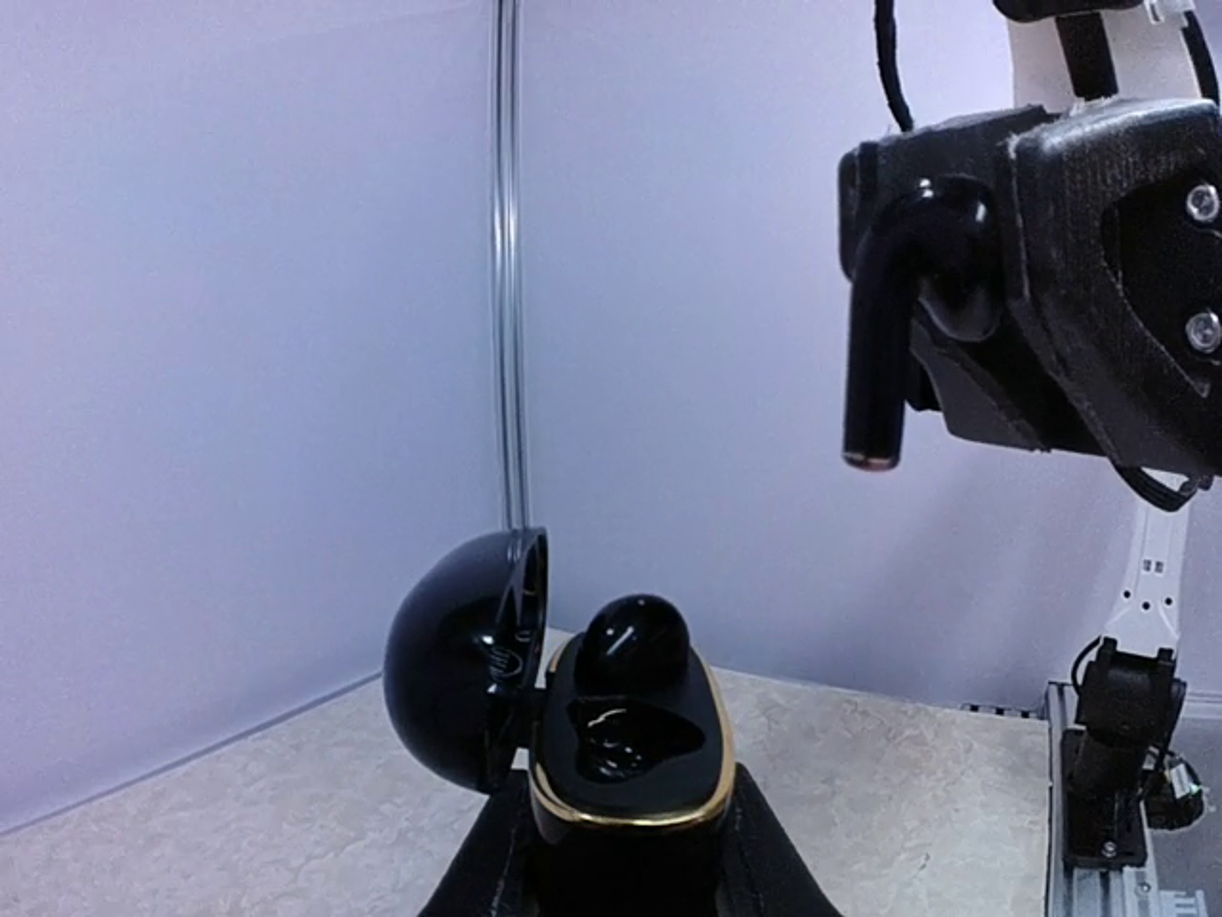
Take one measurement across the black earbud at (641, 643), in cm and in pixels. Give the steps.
Real span ≈ 1.4 cm
Opposite edges: (583, 643), (688, 643)
Span in pixels = 688 - 583 = 105 px
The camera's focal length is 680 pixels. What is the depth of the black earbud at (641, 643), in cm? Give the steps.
Depth = focal length * real span / span in pixels = 680 * 1.4 / 105 = 9.1 cm
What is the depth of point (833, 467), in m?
0.736
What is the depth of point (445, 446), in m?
0.869
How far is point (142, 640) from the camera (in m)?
0.520
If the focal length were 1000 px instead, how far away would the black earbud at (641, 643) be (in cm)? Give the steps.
Depth = focal length * real span / span in pixels = 1000 * 1.4 / 105 = 13.3 cm
